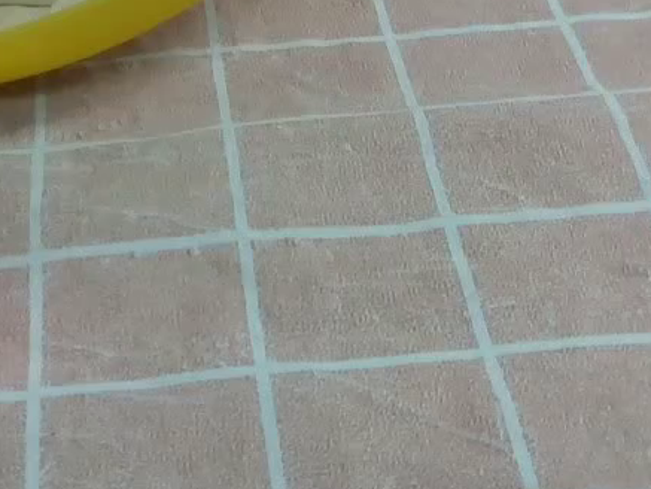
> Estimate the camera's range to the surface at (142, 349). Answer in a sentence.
The camera sees the surface at (142, 349) at a depth of 11.7 in.
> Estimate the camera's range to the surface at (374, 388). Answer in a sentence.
The camera sees the surface at (374, 388) at a depth of 11.4 in.
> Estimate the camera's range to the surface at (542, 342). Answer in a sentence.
The camera sees the surface at (542, 342) at a depth of 11.9 in.
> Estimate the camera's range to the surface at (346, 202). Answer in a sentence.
The camera sees the surface at (346, 202) at a depth of 13.1 in.
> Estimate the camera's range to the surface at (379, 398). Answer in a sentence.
The camera sees the surface at (379, 398) at a depth of 11.4 in.
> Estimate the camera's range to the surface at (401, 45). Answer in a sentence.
The camera sees the surface at (401, 45) at a depth of 15.1 in.
